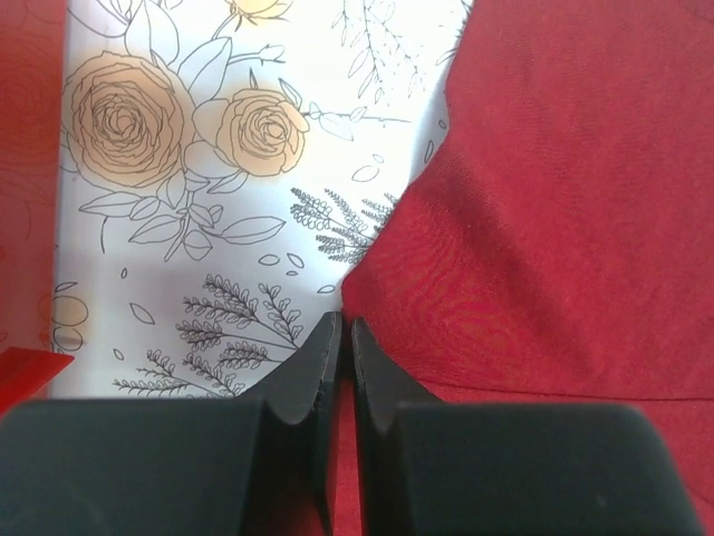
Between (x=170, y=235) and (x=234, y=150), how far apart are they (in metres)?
0.035

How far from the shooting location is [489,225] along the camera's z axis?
141 mm

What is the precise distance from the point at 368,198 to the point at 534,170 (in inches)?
2.16

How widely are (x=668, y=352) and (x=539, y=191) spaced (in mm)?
83

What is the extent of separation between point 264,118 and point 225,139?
1.4cm

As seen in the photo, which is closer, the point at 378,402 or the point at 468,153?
the point at 378,402

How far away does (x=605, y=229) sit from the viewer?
0.149 m

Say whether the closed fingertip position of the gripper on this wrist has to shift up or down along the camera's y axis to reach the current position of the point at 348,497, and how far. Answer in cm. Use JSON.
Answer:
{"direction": "down", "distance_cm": 6.9}

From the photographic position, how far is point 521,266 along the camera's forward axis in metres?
0.145

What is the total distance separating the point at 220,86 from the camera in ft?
0.427

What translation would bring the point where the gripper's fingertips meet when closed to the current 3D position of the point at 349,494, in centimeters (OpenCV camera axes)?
(0.2, 6.8, 1.8)

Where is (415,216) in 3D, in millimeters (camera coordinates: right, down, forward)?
(22, -18, 143)

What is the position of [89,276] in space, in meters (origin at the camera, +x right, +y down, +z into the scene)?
(-0.085, 0.001, 0.142)

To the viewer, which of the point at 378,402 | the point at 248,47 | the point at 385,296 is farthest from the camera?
the point at 385,296

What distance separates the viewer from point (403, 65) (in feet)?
0.432

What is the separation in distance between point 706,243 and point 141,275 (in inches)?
7.65

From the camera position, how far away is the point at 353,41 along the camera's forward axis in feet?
0.424

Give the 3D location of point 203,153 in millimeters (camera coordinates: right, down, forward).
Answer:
(-45, -37, 135)

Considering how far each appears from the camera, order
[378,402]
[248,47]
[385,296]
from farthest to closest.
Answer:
[385,296], [248,47], [378,402]

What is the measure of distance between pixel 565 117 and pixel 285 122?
0.291 feet

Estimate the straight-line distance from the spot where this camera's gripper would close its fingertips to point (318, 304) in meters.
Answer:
0.011

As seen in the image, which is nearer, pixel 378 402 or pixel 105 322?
pixel 378 402

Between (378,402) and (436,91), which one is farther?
(436,91)

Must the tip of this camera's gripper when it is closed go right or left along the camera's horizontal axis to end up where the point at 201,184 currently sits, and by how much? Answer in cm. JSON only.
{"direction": "left", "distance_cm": 4.5}

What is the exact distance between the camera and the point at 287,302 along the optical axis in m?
0.149

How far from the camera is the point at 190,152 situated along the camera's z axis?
0.441 feet

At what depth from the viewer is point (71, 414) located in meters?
0.033
